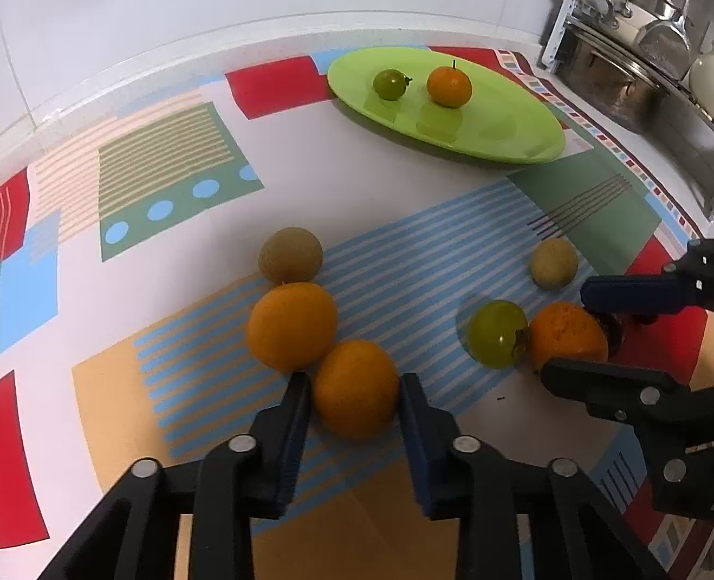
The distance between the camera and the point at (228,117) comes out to 22 centimetres.
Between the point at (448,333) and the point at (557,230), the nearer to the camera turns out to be the point at (448,333).
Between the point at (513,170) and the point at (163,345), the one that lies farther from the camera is the point at (513,170).
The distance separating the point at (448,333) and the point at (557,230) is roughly 12 centimetres.
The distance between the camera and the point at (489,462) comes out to 7 centimetres.
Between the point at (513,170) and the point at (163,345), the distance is 25 centimetres.
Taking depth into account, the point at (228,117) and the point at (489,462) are 27 centimetres apart.
